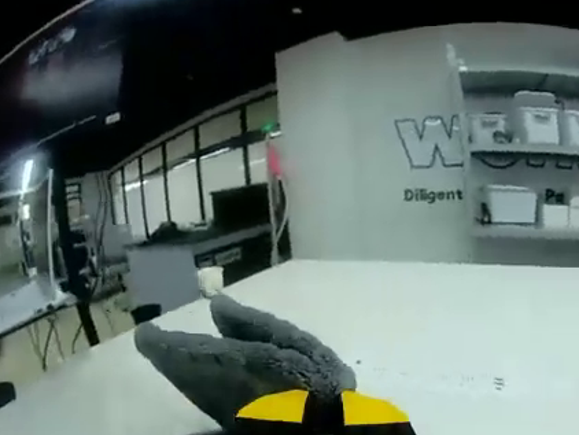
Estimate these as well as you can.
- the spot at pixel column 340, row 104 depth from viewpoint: 2.535 meters
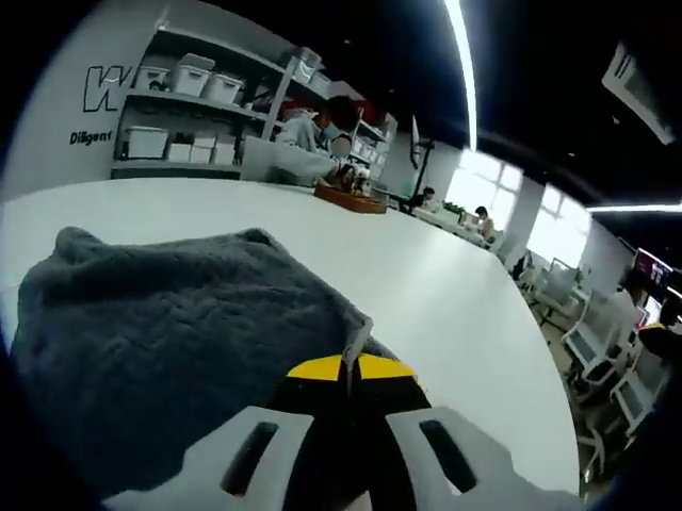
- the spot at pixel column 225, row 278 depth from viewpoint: 0.209 meters
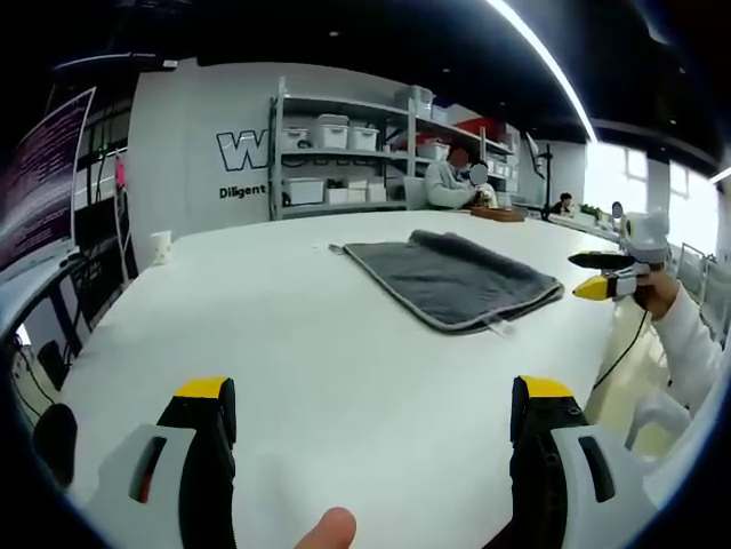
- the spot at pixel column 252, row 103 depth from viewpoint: 1.970 meters
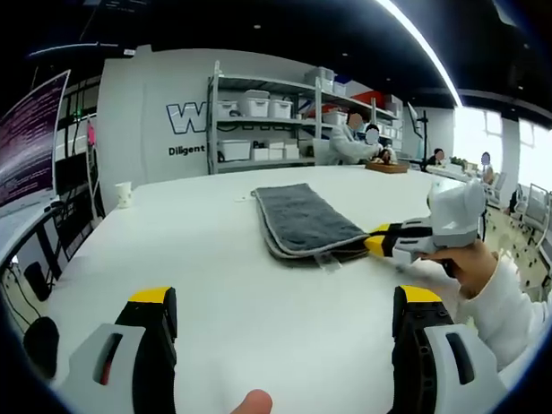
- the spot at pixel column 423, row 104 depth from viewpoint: 4.005 meters
